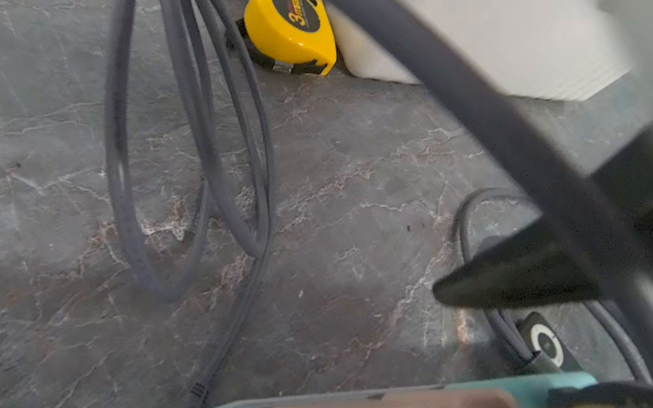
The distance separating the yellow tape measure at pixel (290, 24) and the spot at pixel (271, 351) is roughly 17.3 centimetres.
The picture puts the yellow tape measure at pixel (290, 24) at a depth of 25.0 centimetres.
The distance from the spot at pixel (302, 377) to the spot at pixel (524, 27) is 25.7 centimetres.
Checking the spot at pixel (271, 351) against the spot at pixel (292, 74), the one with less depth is the spot at pixel (271, 351).
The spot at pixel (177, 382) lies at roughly 15.0 centimetres from the camera.
